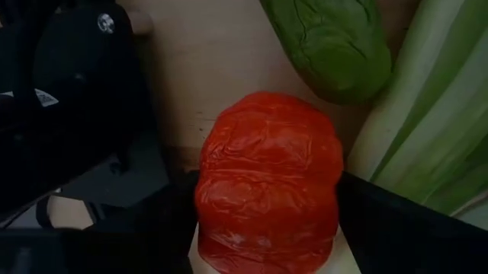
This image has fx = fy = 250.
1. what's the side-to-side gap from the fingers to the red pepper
Left: 0.3 cm.
